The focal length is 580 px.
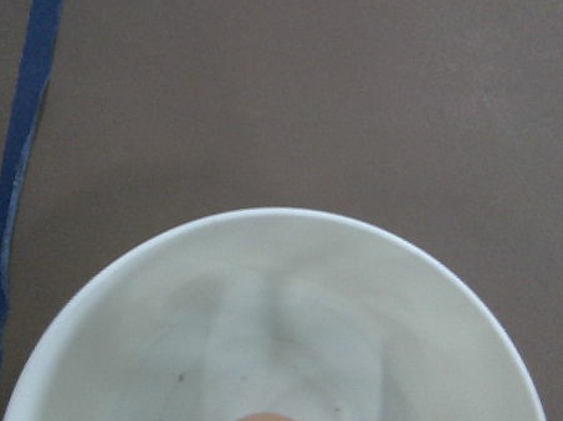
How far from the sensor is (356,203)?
18.6 centimetres

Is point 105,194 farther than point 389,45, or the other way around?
point 389,45

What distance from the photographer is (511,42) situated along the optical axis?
0.667ft

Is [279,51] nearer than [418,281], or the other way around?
[418,281]

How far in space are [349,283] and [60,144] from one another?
9.9 centimetres

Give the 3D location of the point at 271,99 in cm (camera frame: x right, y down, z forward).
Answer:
(-0.3, -3.6, 18.9)

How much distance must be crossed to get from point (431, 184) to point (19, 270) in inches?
5.18

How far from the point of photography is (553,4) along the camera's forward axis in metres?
0.208

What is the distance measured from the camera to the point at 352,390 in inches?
6.81

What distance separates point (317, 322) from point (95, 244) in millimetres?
71

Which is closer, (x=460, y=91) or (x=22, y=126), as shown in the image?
(x=22, y=126)

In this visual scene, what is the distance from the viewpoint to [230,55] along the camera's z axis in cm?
19.0

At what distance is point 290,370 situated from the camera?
0.172 meters

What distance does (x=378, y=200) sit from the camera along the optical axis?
0.614ft

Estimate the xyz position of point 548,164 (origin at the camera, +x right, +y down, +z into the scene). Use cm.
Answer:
(8.7, -1.5, 19.7)

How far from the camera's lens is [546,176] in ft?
0.642

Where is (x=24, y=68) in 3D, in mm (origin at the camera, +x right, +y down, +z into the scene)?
(-82, -46, 181)

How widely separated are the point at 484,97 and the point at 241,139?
82 millimetres

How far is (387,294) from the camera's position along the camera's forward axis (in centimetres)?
16.5

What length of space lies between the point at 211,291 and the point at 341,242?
0.039 meters

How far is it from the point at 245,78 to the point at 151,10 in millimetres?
39
